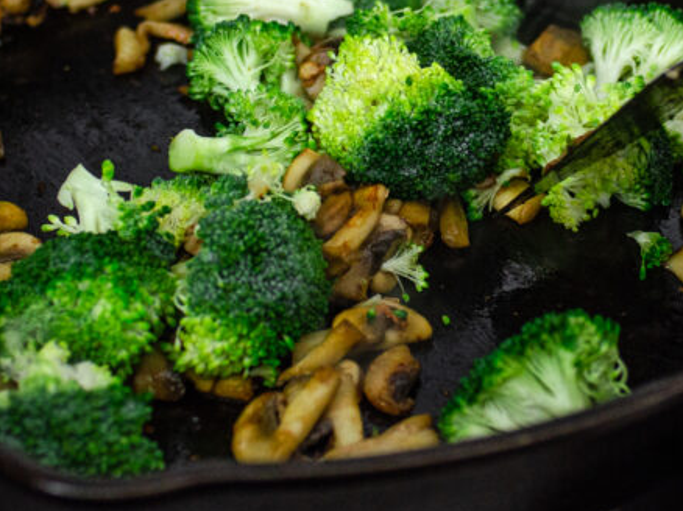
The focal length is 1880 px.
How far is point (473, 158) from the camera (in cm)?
51.4
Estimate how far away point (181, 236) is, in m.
0.500
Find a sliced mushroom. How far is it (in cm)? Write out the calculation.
Position in the image: (362, 334)
Opposite edges: (281, 374), (420, 313)
Span in the image = √((420 - 281)² + (374 - 313)²) = 152 px
Physical span ≈ 3.9 cm
Depth = focal length × physical span / span in the image = 1880 × 3.9 / 152 = 48.2 cm
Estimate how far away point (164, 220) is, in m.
0.499
